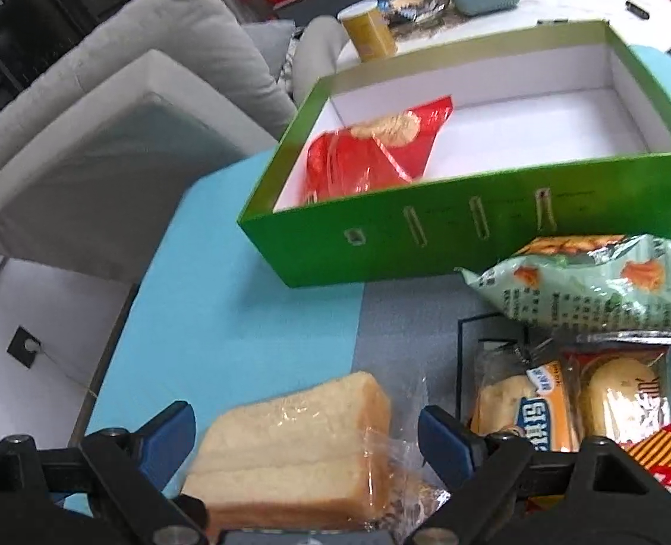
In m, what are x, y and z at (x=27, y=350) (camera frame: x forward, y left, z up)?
(0.927, 0.793, -0.191)

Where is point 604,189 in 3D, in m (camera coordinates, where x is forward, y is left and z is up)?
(0.186, -0.133, 0.043)

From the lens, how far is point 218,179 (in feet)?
1.646

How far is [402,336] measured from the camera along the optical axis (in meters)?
0.249

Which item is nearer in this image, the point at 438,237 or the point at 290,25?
the point at 438,237

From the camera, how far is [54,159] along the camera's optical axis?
45.8cm

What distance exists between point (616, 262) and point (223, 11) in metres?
0.553

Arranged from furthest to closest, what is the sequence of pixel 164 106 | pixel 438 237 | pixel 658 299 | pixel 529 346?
1. pixel 164 106
2. pixel 438 237
3. pixel 529 346
4. pixel 658 299

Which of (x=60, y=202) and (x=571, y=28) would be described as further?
(x=60, y=202)

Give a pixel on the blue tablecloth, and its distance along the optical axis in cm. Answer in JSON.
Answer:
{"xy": [230, 326], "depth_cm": 31.9}

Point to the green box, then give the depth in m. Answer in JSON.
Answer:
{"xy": [480, 231], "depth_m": 0.230}

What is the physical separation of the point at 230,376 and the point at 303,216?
0.389 feet

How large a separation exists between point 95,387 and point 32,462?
4.045 ft

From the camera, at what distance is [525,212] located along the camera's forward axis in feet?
0.695

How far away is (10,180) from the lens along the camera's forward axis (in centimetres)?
50.3

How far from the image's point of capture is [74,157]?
46.0 centimetres

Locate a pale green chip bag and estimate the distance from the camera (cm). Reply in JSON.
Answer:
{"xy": [617, 290], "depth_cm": 14.3}

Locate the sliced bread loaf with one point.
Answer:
[302, 445]

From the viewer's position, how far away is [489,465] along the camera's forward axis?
0.076 meters

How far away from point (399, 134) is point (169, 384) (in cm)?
24.2

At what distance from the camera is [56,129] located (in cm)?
46.6
